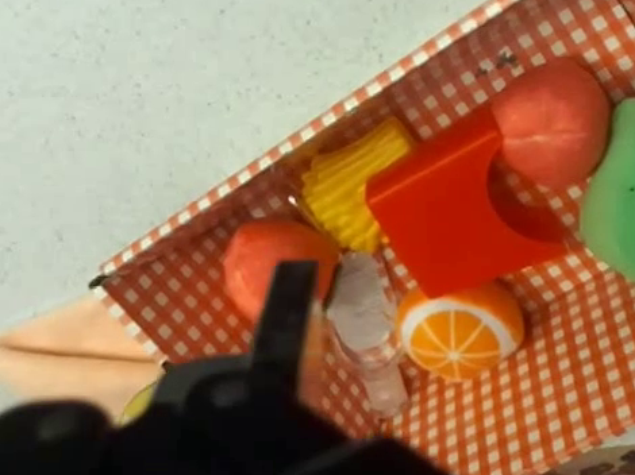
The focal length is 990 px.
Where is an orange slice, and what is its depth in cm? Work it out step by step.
Location: (465, 328)
Edge pixels: (401, 338), (524, 327)
Size in pixels = √((524 - 401)² + (338 - 327)²) = 123 px
True size ≈ 5.7 cm
Depth = focal length × true size / size in pixels = 990 × 5.7 / 123 = 45.9 cm
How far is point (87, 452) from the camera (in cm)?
10.4
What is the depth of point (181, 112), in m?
0.488
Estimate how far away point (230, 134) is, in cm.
48.8
